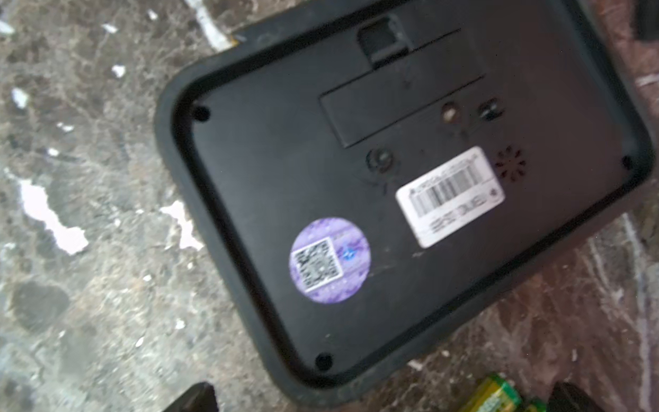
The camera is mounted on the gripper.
**Question:** Determine whether the surface at (401, 195) is positioned farther from the camera than the surface at (167, 219). True or false?
**Answer:** false

**Question:** Determine whether the surface at (5, 159) is positioned farther from the camera than the surface at (327, 187). True or false?
**Answer:** true

**Question:** Determine whether the surface at (473, 351) is positioned farther from the camera than the surface at (254, 213). True or false?
**Answer:** true

**Question:** Give me the range from the camera to the surface at (519, 395). (in inches)
**Answer:** 5.4

